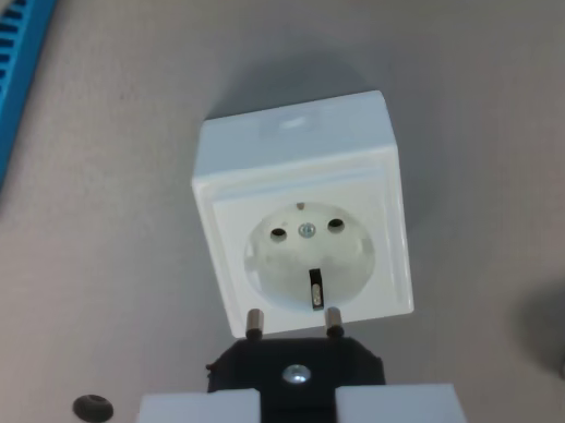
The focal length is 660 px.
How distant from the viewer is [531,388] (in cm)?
29.2

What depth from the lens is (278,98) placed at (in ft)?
0.746

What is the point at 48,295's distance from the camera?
0.267m

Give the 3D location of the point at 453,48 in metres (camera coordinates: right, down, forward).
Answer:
(0.056, -0.054, 0.220)

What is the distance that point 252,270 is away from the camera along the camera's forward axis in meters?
0.206

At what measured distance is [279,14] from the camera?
214 mm

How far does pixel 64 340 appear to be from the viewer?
0.278m

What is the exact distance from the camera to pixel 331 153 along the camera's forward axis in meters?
0.191

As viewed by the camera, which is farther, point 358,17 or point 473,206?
point 473,206

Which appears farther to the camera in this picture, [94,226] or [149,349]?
[149,349]

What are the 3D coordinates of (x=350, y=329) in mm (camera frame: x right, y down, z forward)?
(29, 50, 276)

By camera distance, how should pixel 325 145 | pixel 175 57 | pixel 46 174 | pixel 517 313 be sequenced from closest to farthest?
pixel 325 145, pixel 175 57, pixel 46 174, pixel 517 313

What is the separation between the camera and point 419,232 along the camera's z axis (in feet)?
0.832

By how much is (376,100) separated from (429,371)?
0.131m

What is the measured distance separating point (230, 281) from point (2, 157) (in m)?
0.089

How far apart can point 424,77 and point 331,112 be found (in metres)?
0.036

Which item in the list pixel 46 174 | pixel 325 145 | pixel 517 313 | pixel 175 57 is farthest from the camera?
pixel 517 313

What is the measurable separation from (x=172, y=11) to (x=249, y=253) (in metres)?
0.082

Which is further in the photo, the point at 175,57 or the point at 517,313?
the point at 517,313

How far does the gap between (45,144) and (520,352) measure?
20.9 centimetres

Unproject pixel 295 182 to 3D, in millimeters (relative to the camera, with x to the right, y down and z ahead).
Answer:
(4, -8, 190)

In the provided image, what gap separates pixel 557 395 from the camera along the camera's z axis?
29.4 centimetres

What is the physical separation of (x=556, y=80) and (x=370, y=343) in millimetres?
127
